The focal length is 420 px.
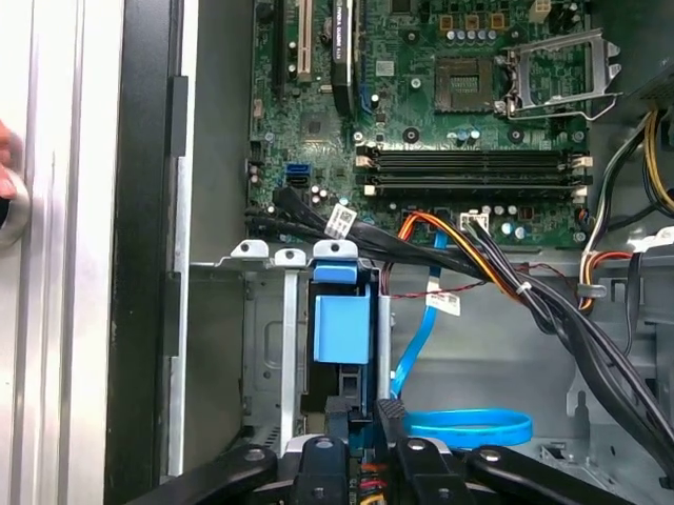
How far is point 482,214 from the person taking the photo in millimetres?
276

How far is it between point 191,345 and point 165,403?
2.49 inches

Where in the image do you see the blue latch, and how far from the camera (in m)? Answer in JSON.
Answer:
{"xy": [343, 321], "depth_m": 0.163}

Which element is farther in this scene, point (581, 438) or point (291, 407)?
point (581, 438)

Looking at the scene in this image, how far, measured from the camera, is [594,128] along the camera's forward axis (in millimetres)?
305

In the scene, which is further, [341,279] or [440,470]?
[341,279]

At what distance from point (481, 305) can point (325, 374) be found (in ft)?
0.609

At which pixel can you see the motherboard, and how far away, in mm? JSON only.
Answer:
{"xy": [442, 126], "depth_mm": 304}

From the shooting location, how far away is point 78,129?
0.348 meters

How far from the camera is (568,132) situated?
29.5cm

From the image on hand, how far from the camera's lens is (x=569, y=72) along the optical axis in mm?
297

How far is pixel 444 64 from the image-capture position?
0.305 meters

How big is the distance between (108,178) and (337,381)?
0.281 metres

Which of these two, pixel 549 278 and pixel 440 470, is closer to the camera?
pixel 440 470

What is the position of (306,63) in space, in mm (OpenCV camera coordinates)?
(-20, -140, 300)

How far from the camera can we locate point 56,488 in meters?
0.333

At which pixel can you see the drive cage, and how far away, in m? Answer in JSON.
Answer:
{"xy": [286, 347], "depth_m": 0.168}

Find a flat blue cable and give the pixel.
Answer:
(464, 425)

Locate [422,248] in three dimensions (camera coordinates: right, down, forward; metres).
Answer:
(0.051, -0.005, 0.241)

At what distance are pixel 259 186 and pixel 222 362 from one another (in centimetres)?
12.8

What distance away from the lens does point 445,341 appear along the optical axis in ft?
1.030
